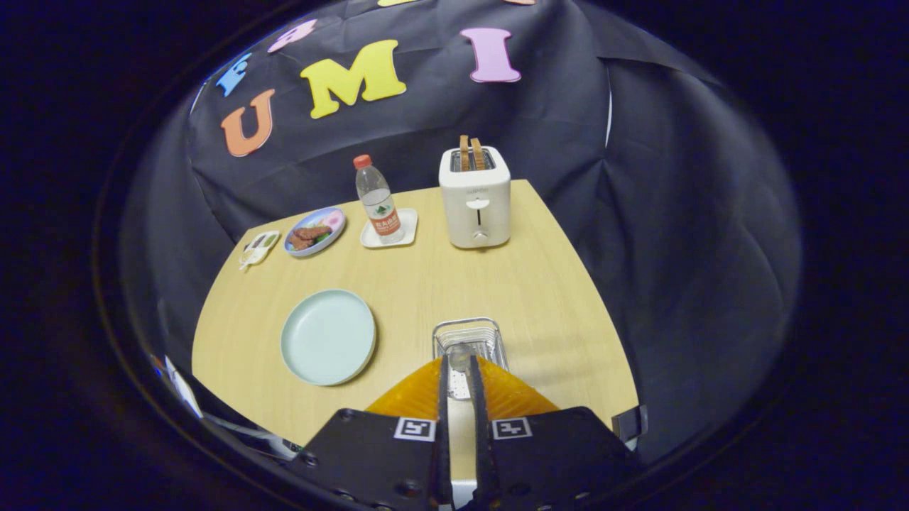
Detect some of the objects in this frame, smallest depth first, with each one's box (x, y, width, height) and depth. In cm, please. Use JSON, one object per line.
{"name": "light green plate", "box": [281, 289, 95, 96], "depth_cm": 32.8}
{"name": "white toaster", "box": [439, 146, 72, 102], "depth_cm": 36.7}
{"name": "plastic water bottle", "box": [354, 155, 51, 89], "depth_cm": 38.8}
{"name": "small white tray", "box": [360, 209, 58, 39], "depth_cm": 54.9}

